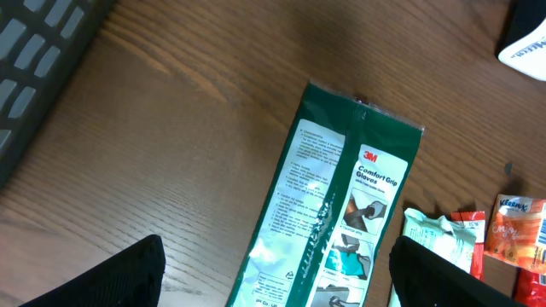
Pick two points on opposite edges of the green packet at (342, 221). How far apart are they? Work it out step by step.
Physical span ≈ 13.3 cm
Opposite edges: (268, 194), (383, 236)
Span in the image = √((383 − 268)² + (236 − 194)²) = 122 px
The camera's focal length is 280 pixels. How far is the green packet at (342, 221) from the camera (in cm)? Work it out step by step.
Depth = focal length × physical span ÷ span in the image = 280 × 13.3 ÷ 122 = 30.5 cm
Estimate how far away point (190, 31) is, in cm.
28.0
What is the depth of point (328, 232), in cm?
27.9
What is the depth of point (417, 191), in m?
0.314
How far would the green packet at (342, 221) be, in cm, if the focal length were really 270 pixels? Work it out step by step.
Depth = focal length × physical span ÷ span in the image = 270 × 13.3 ÷ 122 = 29.4 cm
